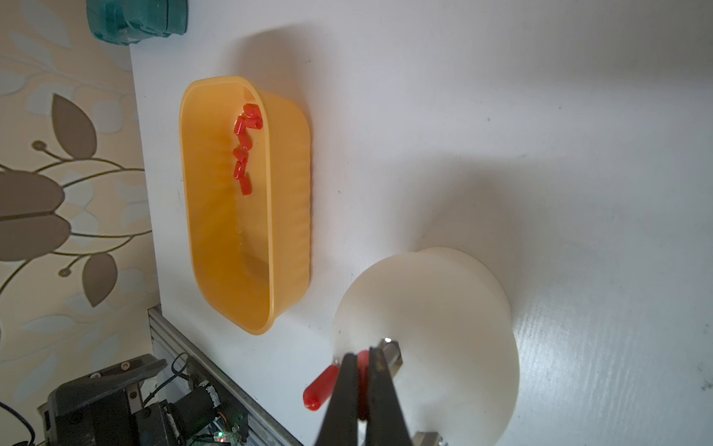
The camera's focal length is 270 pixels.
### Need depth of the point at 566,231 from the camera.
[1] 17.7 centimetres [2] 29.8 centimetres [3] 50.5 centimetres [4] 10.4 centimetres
[1]

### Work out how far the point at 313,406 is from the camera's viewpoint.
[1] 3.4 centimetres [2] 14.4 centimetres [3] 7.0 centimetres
[2]

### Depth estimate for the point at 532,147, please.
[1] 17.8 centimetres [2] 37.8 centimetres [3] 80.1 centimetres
[1]

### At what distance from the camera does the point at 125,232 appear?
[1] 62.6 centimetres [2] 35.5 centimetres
[1]

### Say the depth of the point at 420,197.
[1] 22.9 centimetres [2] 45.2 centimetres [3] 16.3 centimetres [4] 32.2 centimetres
[1]

